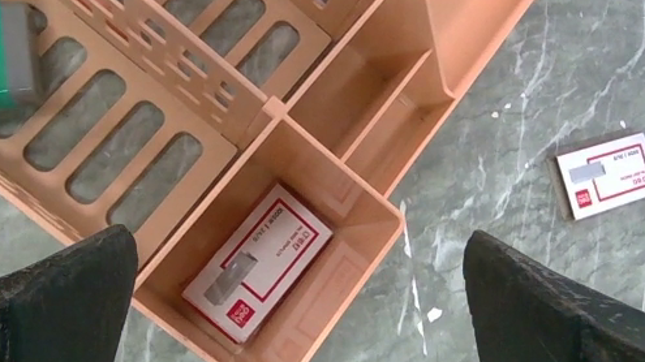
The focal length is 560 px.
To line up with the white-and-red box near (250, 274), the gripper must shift left.
